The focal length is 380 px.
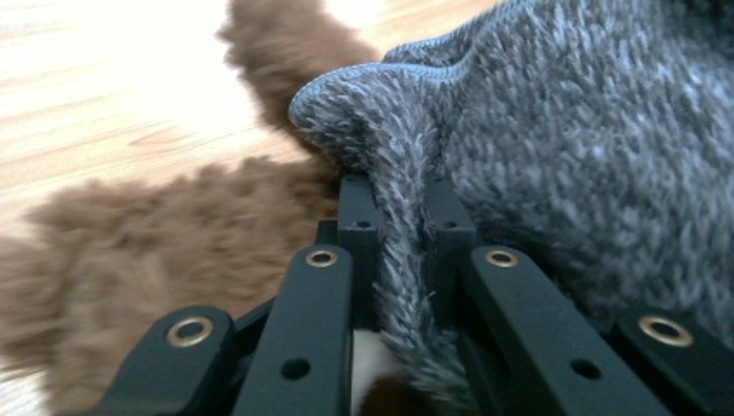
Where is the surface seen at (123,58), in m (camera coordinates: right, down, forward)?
(-0.170, -0.105, 0.260)

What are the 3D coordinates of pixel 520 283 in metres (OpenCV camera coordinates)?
(0.028, 0.014, 0.068)

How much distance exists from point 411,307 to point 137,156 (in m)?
0.205

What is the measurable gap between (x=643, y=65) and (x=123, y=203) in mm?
231

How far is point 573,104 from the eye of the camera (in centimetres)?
10.4

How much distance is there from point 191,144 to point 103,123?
5.4 cm

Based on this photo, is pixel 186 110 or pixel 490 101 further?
pixel 186 110

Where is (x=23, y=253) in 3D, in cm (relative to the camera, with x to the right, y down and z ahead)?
(-16.5, 2.2, 17.8)

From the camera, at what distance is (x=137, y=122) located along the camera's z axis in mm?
232

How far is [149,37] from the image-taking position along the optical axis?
0.275m

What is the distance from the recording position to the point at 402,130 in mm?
101

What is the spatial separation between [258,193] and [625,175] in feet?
0.581

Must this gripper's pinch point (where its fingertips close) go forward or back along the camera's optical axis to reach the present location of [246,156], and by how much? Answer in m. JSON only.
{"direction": "forward", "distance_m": 0.125}

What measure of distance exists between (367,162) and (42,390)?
0.164 metres

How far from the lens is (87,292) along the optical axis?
0.174 meters

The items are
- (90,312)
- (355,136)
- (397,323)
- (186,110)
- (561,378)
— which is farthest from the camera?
(186,110)

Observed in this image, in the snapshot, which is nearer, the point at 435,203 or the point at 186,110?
the point at 435,203

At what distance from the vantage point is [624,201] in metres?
0.095

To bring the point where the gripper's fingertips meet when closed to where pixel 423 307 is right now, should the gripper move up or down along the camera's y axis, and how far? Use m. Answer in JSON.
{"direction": "down", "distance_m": 0.027}

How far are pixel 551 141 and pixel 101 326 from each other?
0.196 m

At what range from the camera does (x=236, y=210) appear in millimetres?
210

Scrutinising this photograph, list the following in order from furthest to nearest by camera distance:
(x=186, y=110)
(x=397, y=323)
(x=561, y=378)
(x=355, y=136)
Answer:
(x=186, y=110), (x=355, y=136), (x=397, y=323), (x=561, y=378)

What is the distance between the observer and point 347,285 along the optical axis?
6.8 centimetres

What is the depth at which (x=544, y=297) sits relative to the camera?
0.064 meters

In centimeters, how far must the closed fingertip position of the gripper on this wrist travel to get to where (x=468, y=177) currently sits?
2.8

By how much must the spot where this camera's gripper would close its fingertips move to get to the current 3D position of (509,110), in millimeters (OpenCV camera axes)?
(38, -25, 5)

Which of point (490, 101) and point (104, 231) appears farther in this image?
point (104, 231)
